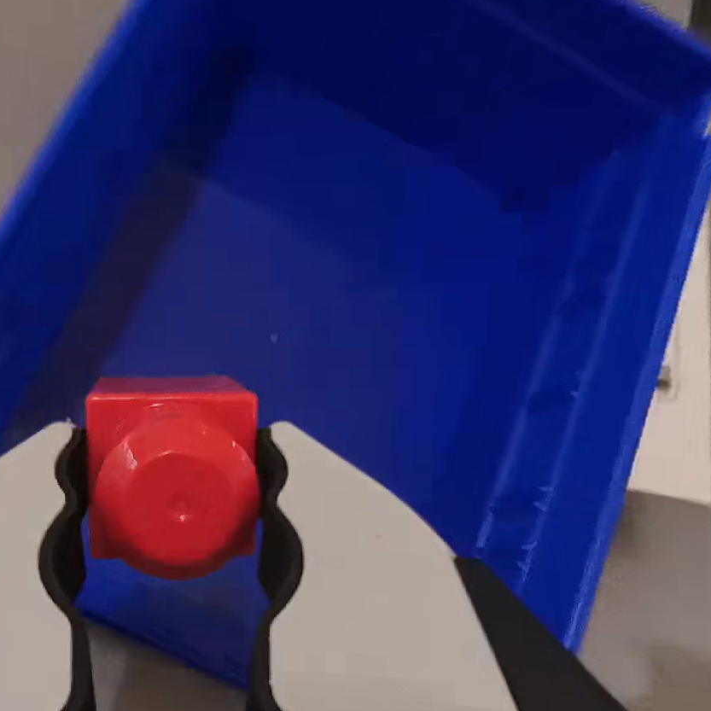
Measured point to point, the blue box @ (371, 276) and the spot at (441, 152) are 8.1 cm apart.
Along the camera's viewing axis, the spot at (441, 152) is 40.1 cm out.
The range from the camera to the spot at (163, 78) is 29.0 cm.
Out of the blue box @ (371, 276) and the spot at (165, 8), closest to the camera is the spot at (165, 8).
The segment joining the spot at (165, 8) and the spot at (42, 235) has a length of 9.5 cm.
The z-distance from the camera to the spot at (416, 653) is 7.9 cm.
The spot at (32, 319) has a depth from the camera of 24.1 cm.
The spot at (42, 235) appears at a camera distance of 22.0 cm.
